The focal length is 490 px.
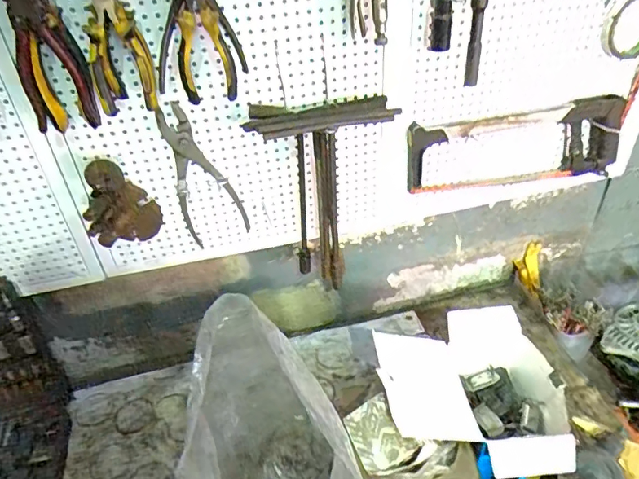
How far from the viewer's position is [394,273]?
3.495 ft

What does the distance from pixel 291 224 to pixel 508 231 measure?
511 millimetres

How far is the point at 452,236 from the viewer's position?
41.05 inches

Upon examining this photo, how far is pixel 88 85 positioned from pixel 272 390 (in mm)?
488

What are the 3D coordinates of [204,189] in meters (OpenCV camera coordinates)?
(-0.179, -0.078, 0.773)

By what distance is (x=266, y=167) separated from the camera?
780mm

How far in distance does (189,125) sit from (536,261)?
0.826 m

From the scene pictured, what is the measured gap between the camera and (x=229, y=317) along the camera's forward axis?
59.3 centimetres

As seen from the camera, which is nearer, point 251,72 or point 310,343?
point 251,72

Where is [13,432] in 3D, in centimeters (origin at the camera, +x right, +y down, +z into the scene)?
(-53.6, 33.9, 86.8)

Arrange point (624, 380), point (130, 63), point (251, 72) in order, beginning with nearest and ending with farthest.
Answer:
point (130, 63) < point (251, 72) < point (624, 380)

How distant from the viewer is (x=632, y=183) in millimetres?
1063

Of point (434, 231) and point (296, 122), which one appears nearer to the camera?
point (296, 122)

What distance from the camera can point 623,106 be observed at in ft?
2.781

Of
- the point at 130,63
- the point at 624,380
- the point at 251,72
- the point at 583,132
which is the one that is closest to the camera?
the point at 130,63

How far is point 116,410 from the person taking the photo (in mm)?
921

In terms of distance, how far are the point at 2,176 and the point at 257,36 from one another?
40.8 cm

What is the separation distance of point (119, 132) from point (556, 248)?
0.947 m

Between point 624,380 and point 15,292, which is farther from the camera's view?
point 624,380

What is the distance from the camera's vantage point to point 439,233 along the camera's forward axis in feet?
3.361

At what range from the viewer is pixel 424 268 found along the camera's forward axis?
1.074 metres

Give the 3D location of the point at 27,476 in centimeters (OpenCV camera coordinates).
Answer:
(-47.3, 38.4, 80.1)

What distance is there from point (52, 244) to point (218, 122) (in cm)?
32.9
